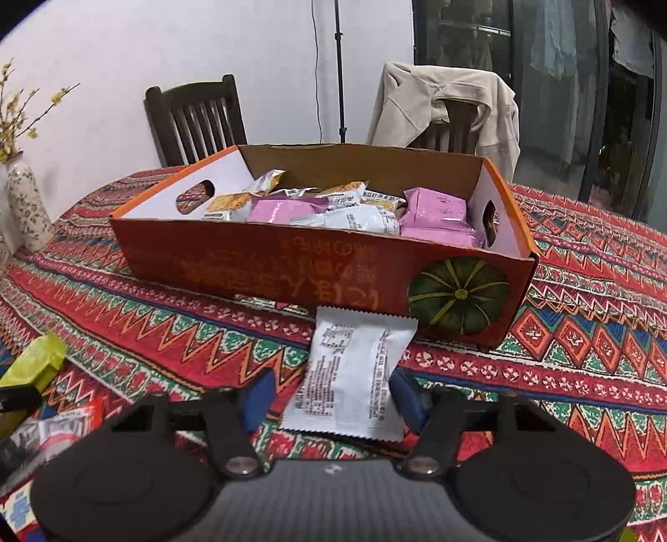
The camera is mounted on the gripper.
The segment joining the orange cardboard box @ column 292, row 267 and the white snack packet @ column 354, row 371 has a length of 2.9 inches.
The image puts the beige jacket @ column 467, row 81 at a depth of 30.8 inches.
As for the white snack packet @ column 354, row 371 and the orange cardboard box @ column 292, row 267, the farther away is the orange cardboard box.
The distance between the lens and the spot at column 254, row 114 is 41.4 inches.
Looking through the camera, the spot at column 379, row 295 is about 7.0 inches away.
